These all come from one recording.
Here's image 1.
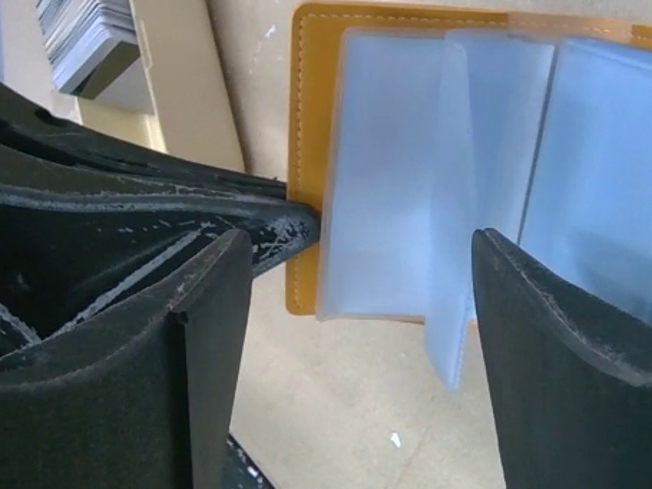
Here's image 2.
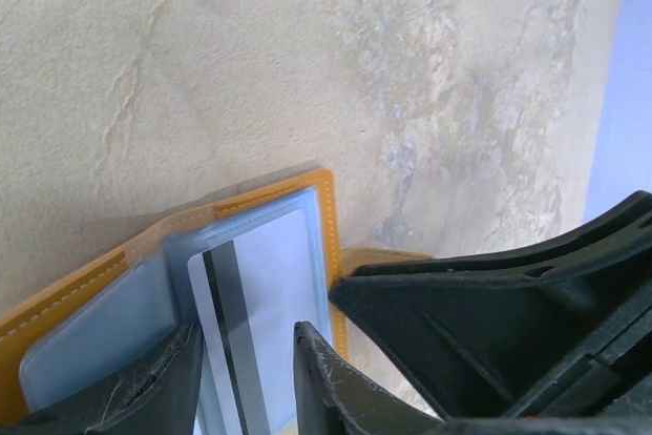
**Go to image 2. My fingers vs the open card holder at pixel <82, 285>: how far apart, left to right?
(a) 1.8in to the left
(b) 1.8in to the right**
a

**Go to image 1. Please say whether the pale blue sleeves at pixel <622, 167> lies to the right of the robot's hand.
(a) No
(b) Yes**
b

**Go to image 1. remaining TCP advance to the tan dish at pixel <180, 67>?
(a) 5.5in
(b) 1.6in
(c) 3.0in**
a

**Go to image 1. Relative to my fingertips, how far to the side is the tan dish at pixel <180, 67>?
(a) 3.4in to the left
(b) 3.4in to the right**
a

